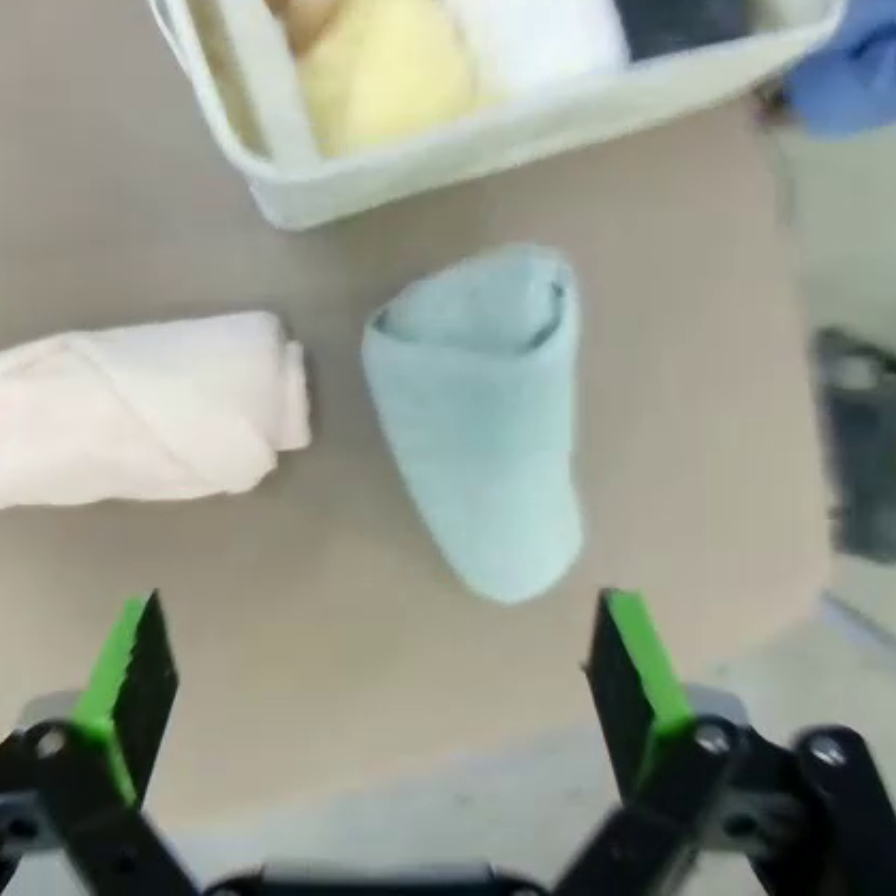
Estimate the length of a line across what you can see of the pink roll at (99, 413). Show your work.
Physical size ≈ 8.0 cm
Edge pixels: (91, 333), (109, 496)
Apparent size = sqrt((109 - 91)^2 + (496 - 333)^2) = 164 px
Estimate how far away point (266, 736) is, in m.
0.46
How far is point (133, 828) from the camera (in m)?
0.08
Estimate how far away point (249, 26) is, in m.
0.39
